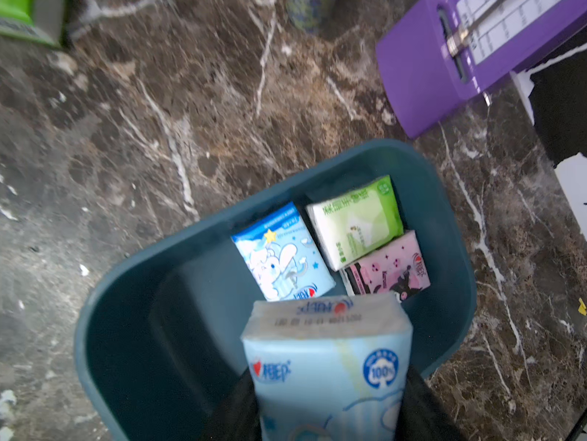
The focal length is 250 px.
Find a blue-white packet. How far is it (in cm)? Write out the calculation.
Pixel: (329, 362)
Opposite edges: (248, 366), (408, 366)
Size in pixels = 408 − 248 = 160 px
Actual size ≈ 4.3 cm
Depth = focal length × actual size / size in pixels = 250 × 4.3 / 160 = 6.7 cm
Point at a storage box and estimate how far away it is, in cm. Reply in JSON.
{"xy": [92, 324], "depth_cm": 13.0}
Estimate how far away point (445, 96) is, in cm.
19.5
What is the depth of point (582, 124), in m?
0.284
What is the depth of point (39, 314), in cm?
17.2
